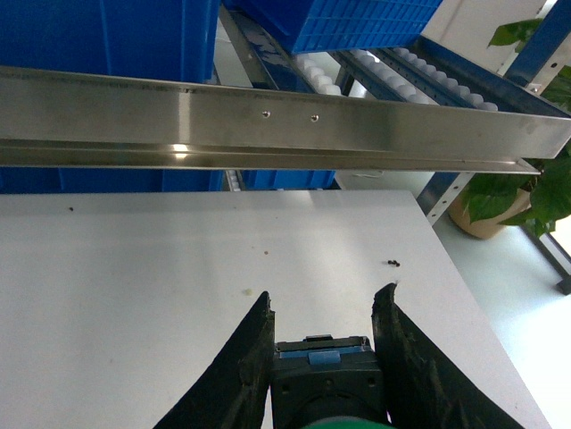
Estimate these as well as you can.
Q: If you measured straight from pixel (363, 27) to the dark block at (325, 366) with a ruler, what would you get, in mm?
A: The distance separating pixel (363, 27) and the dark block at (325, 366) is roughly 749 millimeters.
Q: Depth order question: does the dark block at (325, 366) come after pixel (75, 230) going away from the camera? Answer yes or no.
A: no
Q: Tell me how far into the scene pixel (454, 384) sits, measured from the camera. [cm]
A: The camera is separated from pixel (454, 384) by 6.6 centimeters.
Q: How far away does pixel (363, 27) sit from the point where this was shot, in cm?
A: Along the camera's viewing axis, pixel (363, 27) is 69.3 centimeters out.
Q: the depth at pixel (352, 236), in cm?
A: The range from the camera to pixel (352, 236) is 52.5 centimeters.
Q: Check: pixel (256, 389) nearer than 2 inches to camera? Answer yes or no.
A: no
